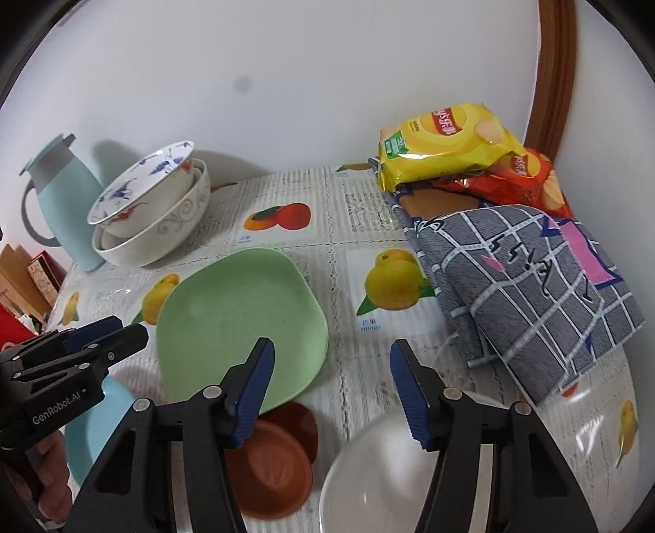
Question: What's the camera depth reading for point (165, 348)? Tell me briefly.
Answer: Approximately 17.6 centimeters.

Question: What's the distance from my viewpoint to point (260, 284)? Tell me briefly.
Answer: Approximately 22.7 centimeters.

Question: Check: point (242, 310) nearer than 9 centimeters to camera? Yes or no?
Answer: no

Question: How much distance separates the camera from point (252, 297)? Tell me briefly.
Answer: I'd say 22.6 centimeters.

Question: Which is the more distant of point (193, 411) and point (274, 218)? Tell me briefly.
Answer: Point (274, 218).

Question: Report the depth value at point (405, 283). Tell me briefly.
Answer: About 22.4 centimeters.

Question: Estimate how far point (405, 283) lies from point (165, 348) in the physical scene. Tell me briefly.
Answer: I get 22.3 centimeters.

